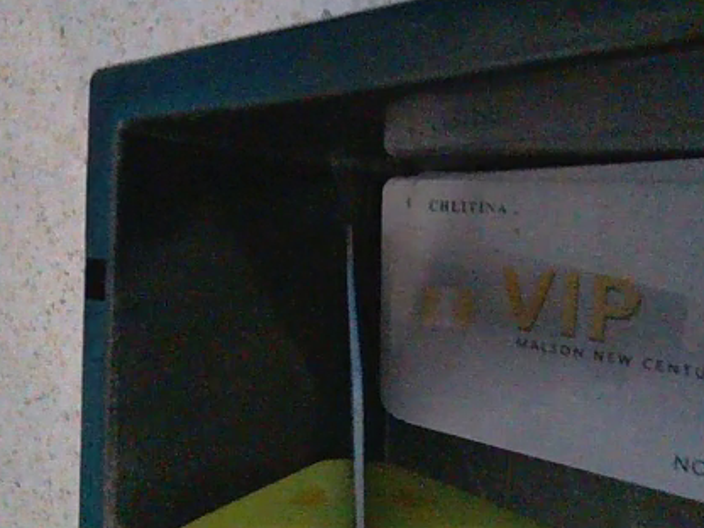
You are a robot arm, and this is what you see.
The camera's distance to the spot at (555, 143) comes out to 5 in.
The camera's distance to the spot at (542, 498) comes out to 5 in.
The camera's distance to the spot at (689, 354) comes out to 4 in.
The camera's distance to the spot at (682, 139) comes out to 4 in.
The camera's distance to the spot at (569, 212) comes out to 5 in.
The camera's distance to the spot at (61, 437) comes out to 11 in.
